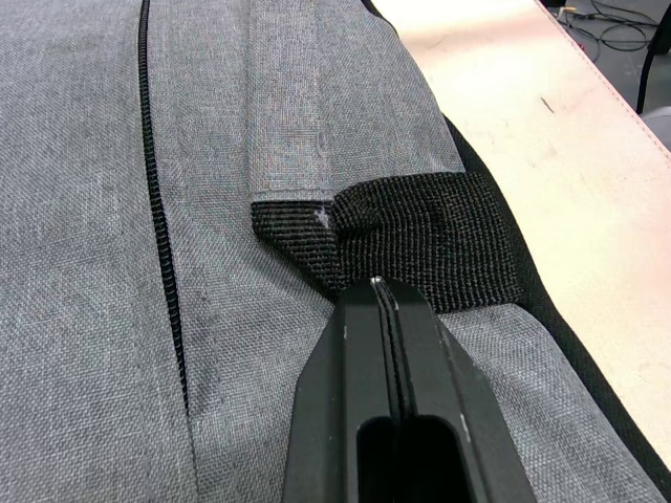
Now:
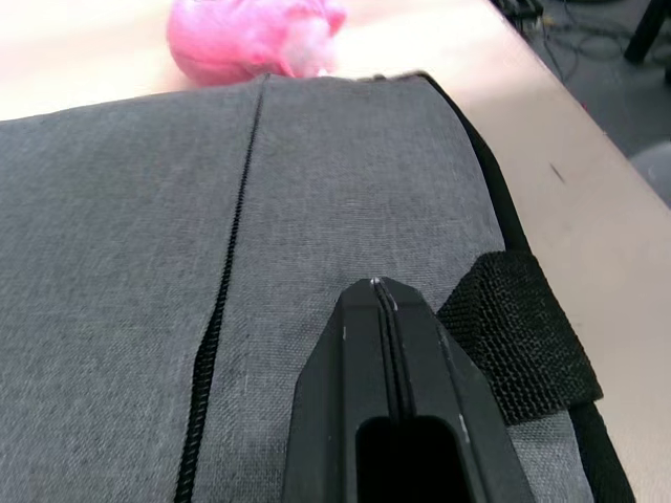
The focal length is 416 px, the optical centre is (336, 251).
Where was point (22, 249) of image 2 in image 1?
out of view
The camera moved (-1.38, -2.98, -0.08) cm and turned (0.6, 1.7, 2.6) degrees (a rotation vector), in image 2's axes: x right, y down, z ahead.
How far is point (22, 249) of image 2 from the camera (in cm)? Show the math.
In image 1: out of view, so can't triangulate
Depth ≈ 11.7 cm
